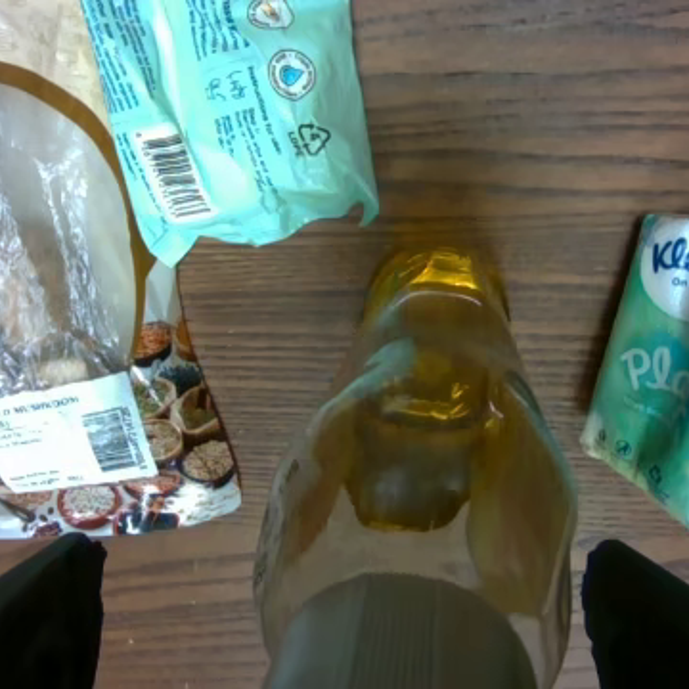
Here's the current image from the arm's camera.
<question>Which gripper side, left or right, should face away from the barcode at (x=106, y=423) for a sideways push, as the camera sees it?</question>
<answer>right</answer>
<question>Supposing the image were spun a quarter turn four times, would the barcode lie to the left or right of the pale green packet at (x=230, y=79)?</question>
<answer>left</answer>
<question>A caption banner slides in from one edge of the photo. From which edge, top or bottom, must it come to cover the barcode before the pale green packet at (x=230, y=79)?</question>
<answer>bottom</answer>
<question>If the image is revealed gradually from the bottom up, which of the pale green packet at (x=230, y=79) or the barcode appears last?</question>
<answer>the pale green packet</answer>
